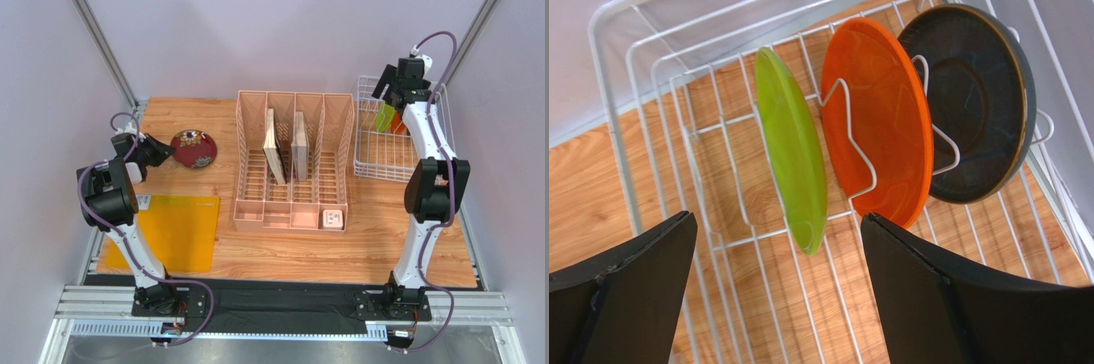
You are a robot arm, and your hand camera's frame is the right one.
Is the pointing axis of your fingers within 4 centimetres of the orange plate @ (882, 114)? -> no
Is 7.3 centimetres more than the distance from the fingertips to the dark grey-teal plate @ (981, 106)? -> no
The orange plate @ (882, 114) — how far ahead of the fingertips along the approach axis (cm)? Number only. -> 8.9
